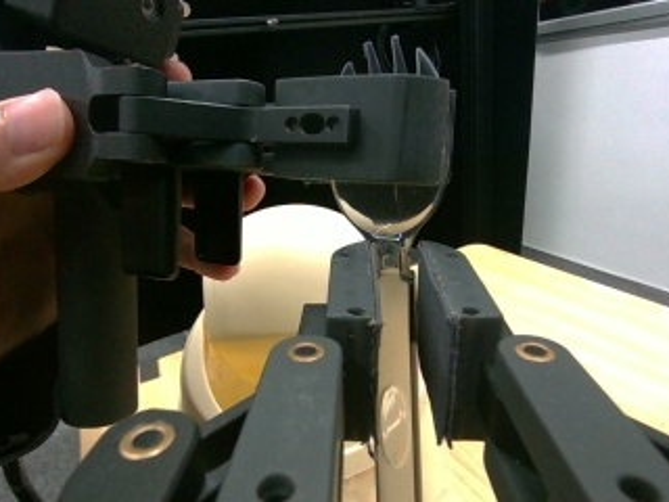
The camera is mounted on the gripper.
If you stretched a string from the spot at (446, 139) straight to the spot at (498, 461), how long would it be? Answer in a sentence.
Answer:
As the crow flies, the spot at (446, 139) to the spot at (498, 461) is 5.4 centimetres.
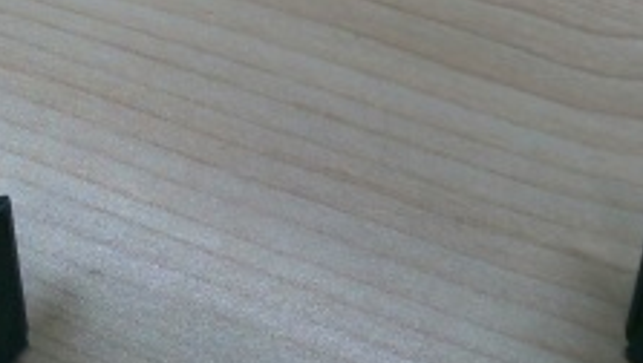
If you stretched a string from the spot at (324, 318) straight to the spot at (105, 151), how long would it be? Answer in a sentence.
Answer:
As the crow flies, the spot at (324, 318) to the spot at (105, 151) is 4.8 centimetres.
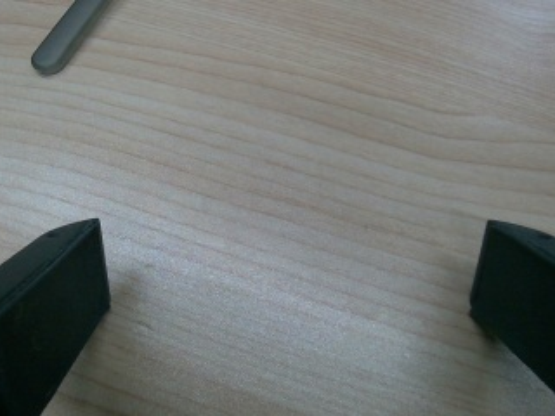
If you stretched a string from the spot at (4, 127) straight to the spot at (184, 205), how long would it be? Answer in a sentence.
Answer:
As the crow flies, the spot at (4, 127) to the spot at (184, 205) is 6.7 centimetres.
